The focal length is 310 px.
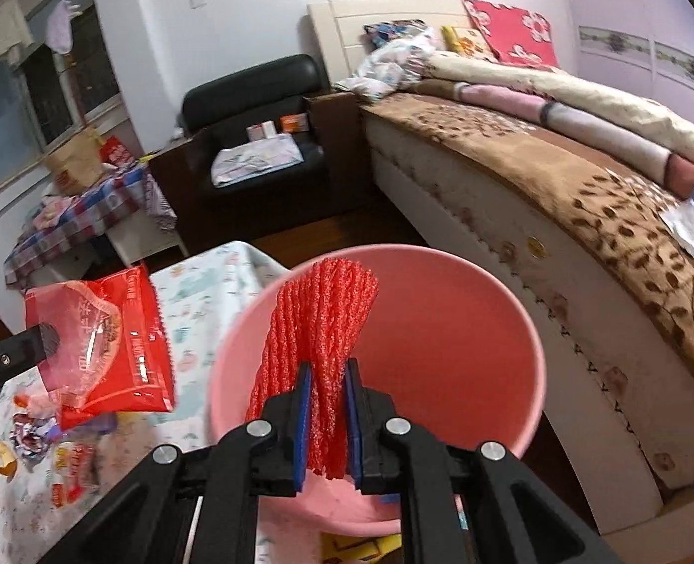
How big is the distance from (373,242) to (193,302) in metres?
0.91

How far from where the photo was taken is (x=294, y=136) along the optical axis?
1.33m

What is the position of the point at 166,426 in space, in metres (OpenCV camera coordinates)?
(-0.147, 0.119, 0.200)

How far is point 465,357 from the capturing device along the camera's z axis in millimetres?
252

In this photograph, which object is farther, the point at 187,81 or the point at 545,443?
the point at 187,81

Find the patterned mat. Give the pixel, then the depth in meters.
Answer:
(212,273), 0.344 meters

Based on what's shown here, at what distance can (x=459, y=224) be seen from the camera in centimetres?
69.7

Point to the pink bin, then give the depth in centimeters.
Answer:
[431, 303], 26.4 centimeters

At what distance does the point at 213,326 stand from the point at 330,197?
3.584 feet

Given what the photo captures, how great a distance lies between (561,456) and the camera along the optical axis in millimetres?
425

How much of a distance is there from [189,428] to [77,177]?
1.80 metres

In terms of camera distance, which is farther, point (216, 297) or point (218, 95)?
point (218, 95)

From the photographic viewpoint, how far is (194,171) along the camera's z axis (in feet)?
3.62

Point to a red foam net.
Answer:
[327,323]

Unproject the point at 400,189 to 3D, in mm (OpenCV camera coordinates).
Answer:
(192, -327, 1050)

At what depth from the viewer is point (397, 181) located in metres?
1.05

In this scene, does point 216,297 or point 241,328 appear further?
point 216,297

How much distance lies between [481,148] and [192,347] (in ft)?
1.90

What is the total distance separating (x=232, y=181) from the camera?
1105 mm

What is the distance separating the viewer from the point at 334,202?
4.307ft
